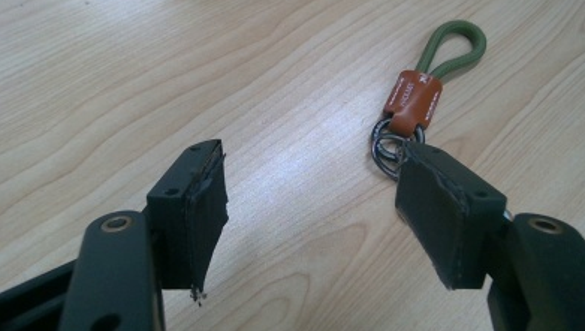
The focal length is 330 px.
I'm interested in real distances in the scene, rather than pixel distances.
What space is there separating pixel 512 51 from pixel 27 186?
0.29 meters

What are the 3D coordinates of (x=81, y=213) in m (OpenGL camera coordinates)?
(-0.100, -0.023, -0.152)

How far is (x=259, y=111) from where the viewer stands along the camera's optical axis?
0.18 meters

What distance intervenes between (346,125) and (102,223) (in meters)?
0.14

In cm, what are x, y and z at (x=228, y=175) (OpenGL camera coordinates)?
(-3.3, -0.5, -16.5)

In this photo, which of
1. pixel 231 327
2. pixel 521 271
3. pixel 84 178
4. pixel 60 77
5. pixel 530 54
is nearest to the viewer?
pixel 521 271

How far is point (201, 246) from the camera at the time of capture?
0.273ft

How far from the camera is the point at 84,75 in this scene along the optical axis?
0.18 m

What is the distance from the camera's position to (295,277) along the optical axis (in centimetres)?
14.8

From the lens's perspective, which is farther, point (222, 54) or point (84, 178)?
point (222, 54)

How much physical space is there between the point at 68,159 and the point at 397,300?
6.83 inches

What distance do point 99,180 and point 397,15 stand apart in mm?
207

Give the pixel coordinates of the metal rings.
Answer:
(388, 149)

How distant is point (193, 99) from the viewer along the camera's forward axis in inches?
7.12

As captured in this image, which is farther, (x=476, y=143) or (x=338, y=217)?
(x=476, y=143)

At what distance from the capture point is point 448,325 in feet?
0.47

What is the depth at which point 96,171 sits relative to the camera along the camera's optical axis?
0.526ft

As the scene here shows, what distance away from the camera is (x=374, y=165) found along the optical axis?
17.3cm
